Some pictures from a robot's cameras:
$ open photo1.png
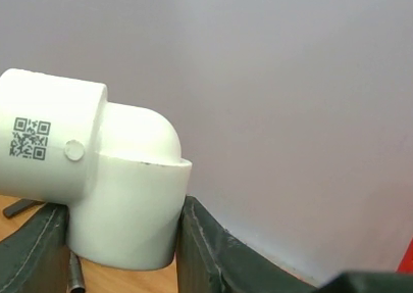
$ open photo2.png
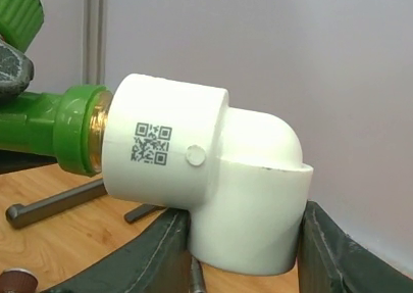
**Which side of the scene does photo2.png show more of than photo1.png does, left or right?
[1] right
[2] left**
2

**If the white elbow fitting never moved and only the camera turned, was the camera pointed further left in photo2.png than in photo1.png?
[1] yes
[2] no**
1

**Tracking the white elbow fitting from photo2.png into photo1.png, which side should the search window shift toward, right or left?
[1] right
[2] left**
2

